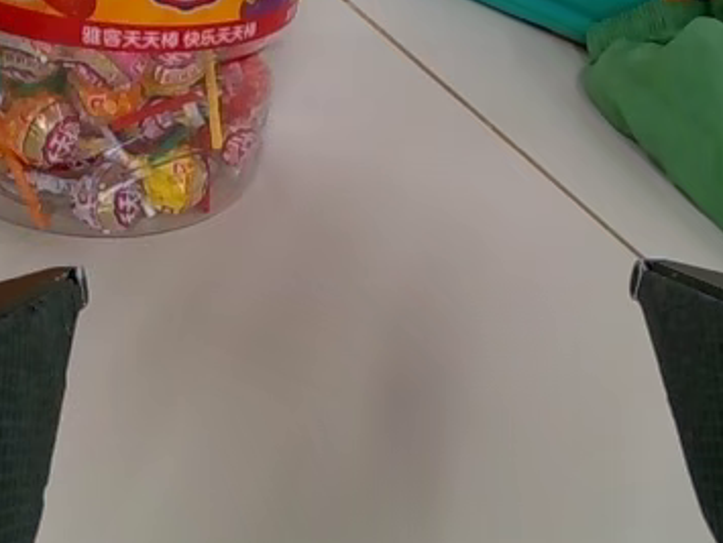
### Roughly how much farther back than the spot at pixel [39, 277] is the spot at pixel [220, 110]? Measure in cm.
Something like 18.4 cm.

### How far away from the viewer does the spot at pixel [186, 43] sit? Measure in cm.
Estimated at 24.8 cm.

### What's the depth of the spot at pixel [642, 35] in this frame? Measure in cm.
That's 53.1 cm.

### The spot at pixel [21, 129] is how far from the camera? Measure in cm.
Approximately 25.6 cm.

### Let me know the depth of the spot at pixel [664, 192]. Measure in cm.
Maybe 42.4 cm.

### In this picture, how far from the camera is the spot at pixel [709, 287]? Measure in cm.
Looks like 8.7 cm.

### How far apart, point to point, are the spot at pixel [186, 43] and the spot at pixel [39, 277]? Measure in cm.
Approximately 17.1 cm.

